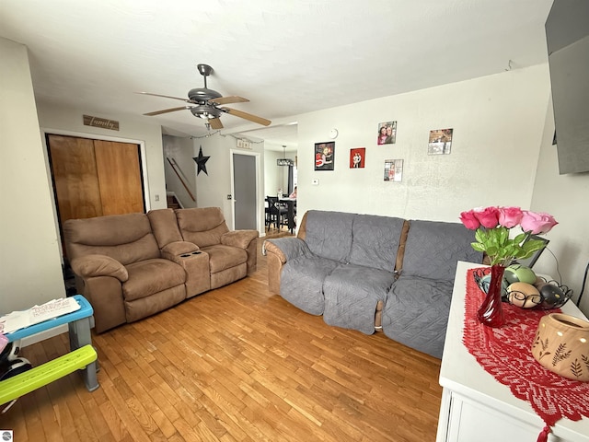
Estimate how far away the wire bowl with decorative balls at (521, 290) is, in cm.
94.4
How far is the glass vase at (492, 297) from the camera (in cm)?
87.7
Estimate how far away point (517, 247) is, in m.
0.868
